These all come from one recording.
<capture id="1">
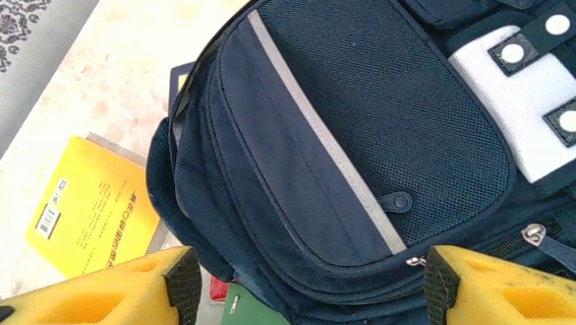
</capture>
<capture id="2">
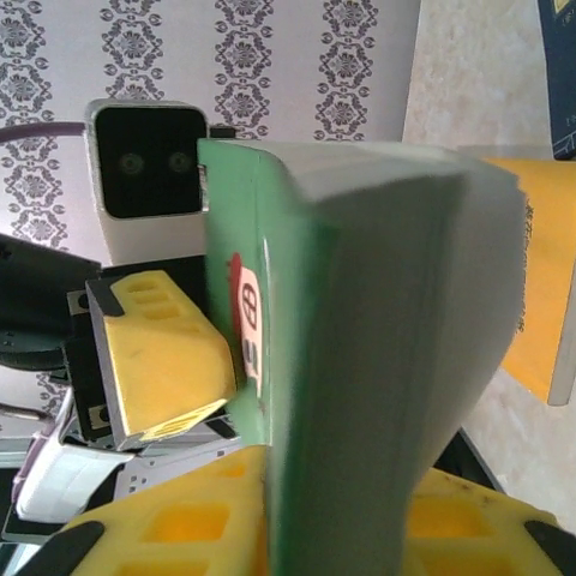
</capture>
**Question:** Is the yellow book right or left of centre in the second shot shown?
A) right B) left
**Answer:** A

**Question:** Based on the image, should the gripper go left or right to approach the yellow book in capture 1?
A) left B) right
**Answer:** A

